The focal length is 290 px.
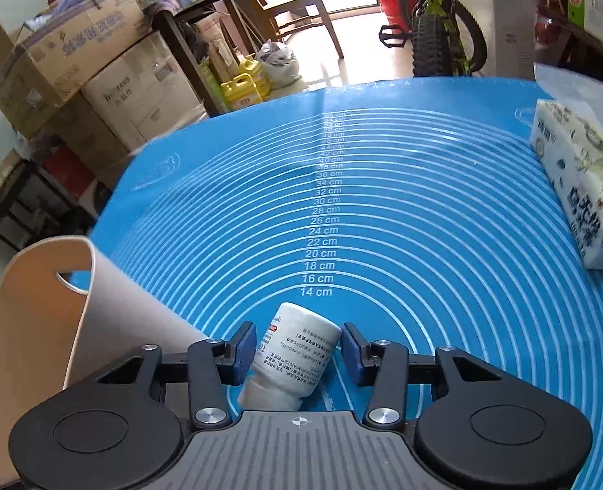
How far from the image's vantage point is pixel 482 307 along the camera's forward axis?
145mm

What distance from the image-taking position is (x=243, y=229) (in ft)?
0.792

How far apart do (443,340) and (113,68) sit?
91.2 cm

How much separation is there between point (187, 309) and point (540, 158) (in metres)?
0.318

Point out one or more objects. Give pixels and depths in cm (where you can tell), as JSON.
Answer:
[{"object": "white pill bottle", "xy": [297, 357], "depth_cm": 13.1}, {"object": "blue mat", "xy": [419, 223], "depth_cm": 19.1}, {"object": "wrapped tissue pack", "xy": [577, 187]}, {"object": "basket", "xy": [37, 301]}]

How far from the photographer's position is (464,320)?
0.477 feet

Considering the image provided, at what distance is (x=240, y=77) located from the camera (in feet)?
3.647

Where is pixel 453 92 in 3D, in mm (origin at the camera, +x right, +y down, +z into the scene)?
(167, -172, 265)

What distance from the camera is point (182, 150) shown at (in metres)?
0.371

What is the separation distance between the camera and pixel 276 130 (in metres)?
0.313

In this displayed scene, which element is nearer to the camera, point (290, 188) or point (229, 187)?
point (290, 188)

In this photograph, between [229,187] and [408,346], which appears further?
[229,187]

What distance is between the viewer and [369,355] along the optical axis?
9.8 cm

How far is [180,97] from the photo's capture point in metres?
0.850

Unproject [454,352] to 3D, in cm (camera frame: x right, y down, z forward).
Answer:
(5.0, 3.4, 8.2)

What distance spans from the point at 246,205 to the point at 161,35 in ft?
3.081

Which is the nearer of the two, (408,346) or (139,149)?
(408,346)

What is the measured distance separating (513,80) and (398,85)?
0.157 meters
